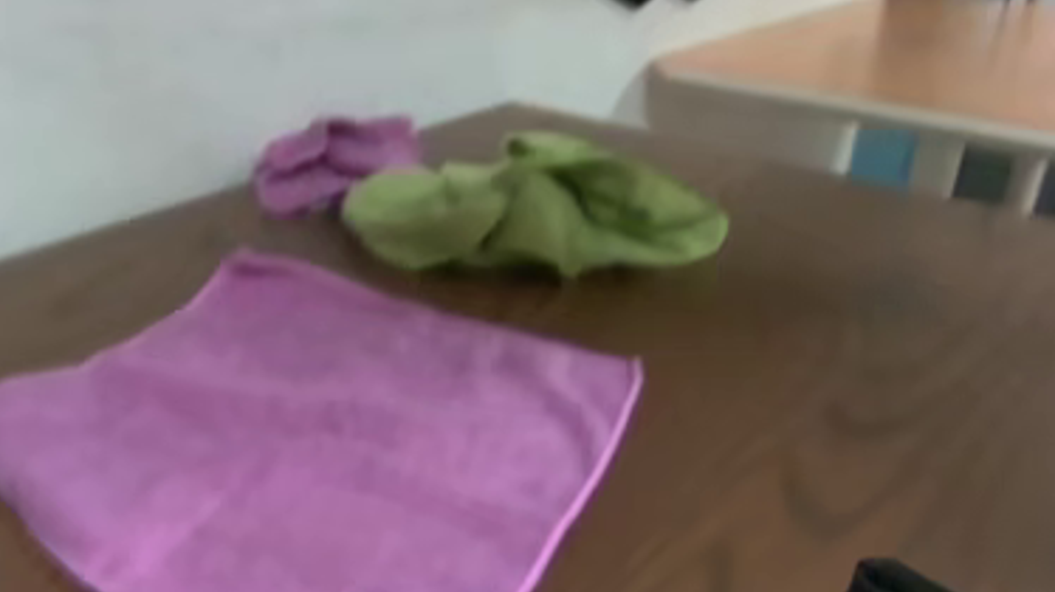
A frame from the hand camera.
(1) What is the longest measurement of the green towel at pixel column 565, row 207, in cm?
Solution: 28.7 cm
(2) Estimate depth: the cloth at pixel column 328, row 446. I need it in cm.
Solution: 47.0 cm
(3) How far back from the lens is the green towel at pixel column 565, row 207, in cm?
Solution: 70.6 cm
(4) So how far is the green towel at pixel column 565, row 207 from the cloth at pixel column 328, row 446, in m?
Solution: 0.319 m
